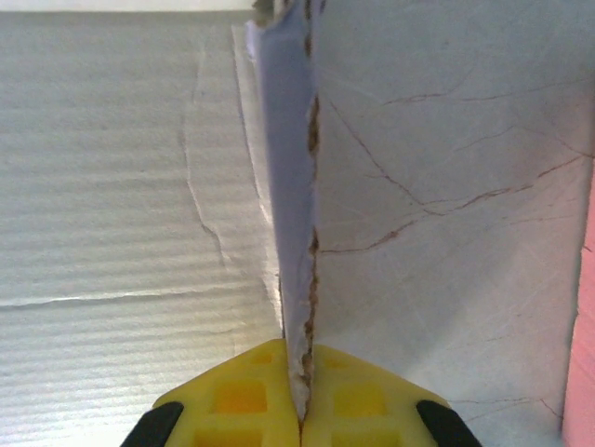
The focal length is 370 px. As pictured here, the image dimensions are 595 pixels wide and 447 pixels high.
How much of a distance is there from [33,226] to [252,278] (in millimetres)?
49

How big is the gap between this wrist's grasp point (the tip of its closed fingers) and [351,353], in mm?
19

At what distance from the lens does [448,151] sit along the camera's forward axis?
78mm

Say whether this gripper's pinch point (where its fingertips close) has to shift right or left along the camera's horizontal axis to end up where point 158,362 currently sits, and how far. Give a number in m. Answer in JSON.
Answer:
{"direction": "left", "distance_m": 0.039}

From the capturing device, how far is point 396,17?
0.065m

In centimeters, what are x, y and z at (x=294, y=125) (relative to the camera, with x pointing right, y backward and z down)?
(0.0, -6.7, -1.8)

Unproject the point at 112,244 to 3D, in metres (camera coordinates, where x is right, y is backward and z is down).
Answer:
(-0.041, -0.082, 0.004)

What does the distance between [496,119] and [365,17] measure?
0.114 feet

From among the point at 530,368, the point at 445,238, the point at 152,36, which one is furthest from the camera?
the point at 530,368

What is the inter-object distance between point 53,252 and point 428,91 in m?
0.088

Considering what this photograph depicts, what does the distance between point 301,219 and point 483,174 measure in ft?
0.138

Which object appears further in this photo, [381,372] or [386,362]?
[386,362]

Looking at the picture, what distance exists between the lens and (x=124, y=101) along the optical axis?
0.068 meters

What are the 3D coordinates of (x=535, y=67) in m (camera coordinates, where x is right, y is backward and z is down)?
(0.048, -0.071, -0.031)

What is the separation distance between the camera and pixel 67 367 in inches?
3.88

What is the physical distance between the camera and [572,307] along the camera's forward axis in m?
0.102

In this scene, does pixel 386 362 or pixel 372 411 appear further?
pixel 386 362

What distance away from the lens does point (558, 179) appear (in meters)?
0.083

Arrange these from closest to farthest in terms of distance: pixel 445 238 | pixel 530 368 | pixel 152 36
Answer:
pixel 152 36 → pixel 445 238 → pixel 530 368

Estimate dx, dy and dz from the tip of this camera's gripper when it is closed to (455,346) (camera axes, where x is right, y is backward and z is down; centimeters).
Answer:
(4.6, -1.4, 0.1)

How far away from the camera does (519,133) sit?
7.7 cm

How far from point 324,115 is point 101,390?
0.319 ft

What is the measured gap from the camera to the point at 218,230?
8.2 cm

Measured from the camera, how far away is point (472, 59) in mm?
69

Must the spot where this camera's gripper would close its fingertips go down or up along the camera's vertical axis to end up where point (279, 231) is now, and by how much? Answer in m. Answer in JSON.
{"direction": "up", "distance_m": 0.034}

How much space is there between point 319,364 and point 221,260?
0.106 feet

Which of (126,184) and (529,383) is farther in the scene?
(529,383)
